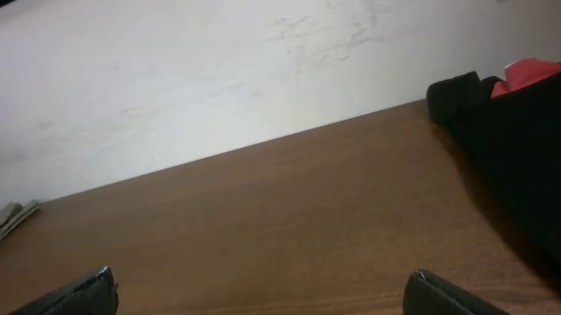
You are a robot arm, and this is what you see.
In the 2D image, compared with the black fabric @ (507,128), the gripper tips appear lower.
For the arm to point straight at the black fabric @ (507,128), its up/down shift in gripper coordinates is 3.9 cm down.
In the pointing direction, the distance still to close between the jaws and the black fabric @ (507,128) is 29.5 cm.
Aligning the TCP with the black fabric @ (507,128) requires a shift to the right.
